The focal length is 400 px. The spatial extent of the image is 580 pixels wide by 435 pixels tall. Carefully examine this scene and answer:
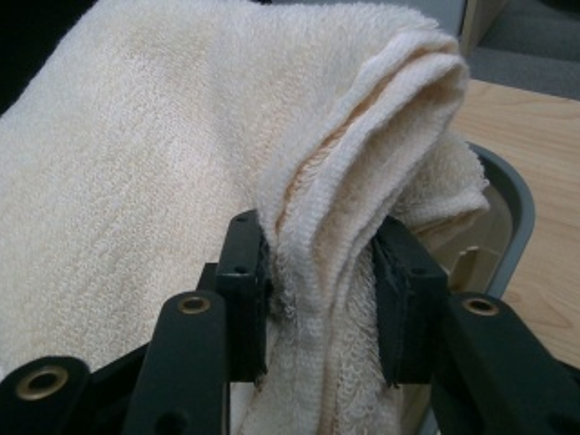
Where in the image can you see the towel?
(131,154)

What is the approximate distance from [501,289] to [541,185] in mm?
169

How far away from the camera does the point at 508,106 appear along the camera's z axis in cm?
31.8

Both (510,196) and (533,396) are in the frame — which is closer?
(533,396)

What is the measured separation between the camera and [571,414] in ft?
0.156

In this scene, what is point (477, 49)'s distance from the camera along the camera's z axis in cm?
134.7

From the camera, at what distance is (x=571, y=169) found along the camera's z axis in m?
0.269

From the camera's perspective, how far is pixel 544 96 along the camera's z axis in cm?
31.8

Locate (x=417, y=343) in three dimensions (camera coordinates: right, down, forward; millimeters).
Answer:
(24, 24, 74)

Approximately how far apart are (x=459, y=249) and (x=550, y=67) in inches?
52.87

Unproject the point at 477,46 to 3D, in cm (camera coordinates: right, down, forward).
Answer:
(64.0, -58.6, 135.6)

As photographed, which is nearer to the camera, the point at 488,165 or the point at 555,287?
the point at 488,165

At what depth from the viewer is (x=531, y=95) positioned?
32.2 centimetres

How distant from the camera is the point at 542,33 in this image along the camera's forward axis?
52.94 inches

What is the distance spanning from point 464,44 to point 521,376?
144.4cm

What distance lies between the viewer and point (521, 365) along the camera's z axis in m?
0.056

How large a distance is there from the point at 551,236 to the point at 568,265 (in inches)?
0.80
